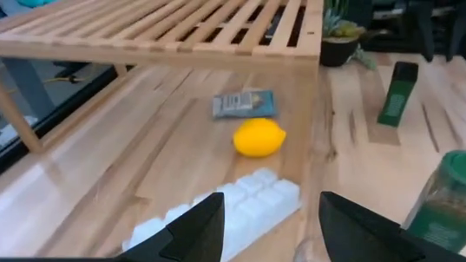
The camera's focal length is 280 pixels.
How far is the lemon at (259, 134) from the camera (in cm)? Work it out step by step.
Physical size ≈ 5.0 cm
Edges: (259, 118), (259, 156)
Apparent size = 156 - 118 = 38 px
Distance = focal length * physical size / apparent size = 280 * 5.0 / 38 = 36.8 cm
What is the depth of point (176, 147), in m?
0.409
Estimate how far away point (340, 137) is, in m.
0.415
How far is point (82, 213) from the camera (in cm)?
30.8
